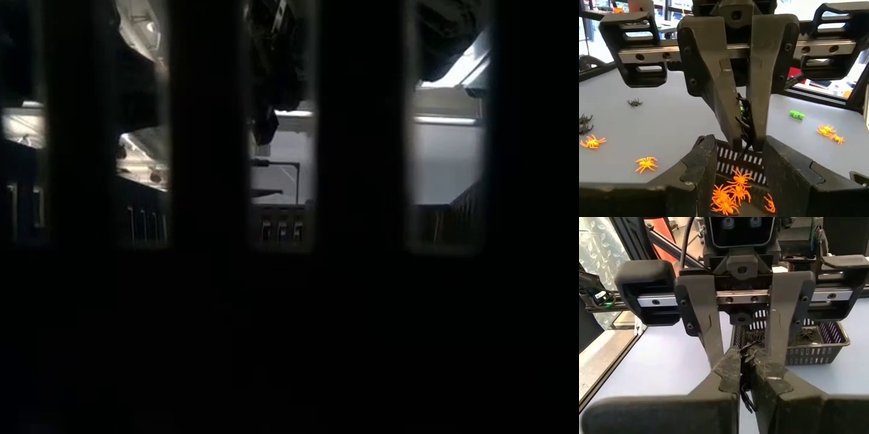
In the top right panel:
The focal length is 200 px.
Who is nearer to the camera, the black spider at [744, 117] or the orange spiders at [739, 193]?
The black spider
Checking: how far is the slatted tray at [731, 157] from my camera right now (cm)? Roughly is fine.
Roughly 28 cm
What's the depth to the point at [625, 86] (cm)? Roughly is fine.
Roughly 49 cm
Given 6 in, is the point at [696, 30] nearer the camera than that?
Yes
